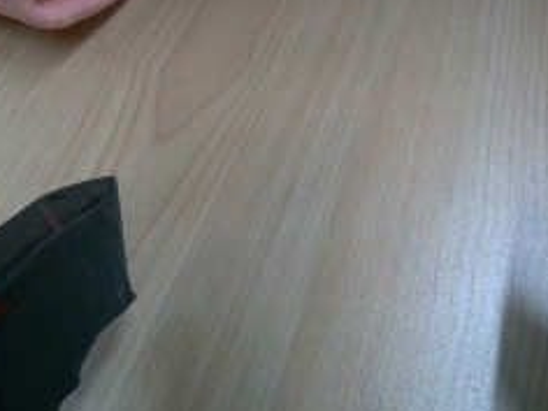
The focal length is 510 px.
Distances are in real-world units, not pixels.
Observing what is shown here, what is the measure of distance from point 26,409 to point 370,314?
2.56 inches

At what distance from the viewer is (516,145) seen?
124mm

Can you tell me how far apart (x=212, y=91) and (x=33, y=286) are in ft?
0.275

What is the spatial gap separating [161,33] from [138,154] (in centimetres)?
4.3

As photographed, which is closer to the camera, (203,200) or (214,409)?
(214,409)

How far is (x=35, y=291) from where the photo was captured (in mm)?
67

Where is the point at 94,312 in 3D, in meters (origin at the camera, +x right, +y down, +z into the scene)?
(-0.028, 0.016, 0.081)

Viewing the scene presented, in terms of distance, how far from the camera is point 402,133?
0.128 meters

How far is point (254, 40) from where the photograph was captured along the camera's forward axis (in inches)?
5.79

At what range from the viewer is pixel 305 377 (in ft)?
0.333

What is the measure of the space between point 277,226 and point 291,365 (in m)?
0.031

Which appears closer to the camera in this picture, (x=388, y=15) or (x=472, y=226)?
(x=472, y=226)

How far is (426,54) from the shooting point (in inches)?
5.52

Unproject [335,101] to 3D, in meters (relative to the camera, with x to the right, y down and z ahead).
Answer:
(0.017, -0.028, 0.134)

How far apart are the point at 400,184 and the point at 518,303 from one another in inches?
1.47

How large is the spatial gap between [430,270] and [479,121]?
1.77 inches

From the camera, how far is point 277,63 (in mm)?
142

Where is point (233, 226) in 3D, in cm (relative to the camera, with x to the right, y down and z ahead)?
(-0.9, 0.5, 11.9)

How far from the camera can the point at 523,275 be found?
4.25 inches

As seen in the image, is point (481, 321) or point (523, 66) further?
point (523, 66)

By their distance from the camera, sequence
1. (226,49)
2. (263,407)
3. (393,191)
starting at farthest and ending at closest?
(226,49)
(393,191)
(263,407)

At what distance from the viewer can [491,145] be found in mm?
124

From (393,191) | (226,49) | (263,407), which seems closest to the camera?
(263,407)
